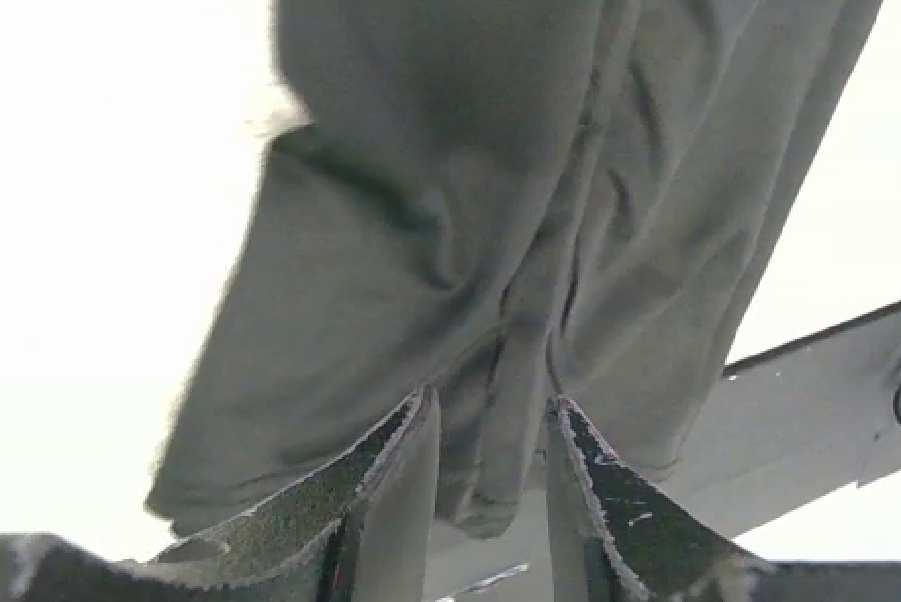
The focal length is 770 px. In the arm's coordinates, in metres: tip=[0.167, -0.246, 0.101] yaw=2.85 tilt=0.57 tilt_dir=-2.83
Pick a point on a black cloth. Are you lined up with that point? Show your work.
Black cloth: at (569, 59)
Going straight down, the gripper lands at: (360, 236)
Offset right in the picture ≈ 0.056 m
Offset up in the picture ≈ 0.045 m
Picture right, in the arm's axes = (cos(yaw), sin(yaw)) = (cos(2.85), sin(2.85)) = (-0.958, 0.287)
Picture up, in the arm's axes = (-sin(yaw), cos(yaw)) = (-0.287, -0.958)
Move = offset right × picture right + offset up × picture up = 0.056 × (-0.958, 0.287) + 0.045 × (-0.287, -0.958) = (-0.067, -0.027) m
Target = tip + move = (0.167, -0.246) + (-0.067, -0.027) = (0.100, -0.273) m
Length of the move = √((-0.067)² + (-0.027)²) = 0.072 m
Lined up (within 0.02 m)? 0.072 ≥ 0.02, so no
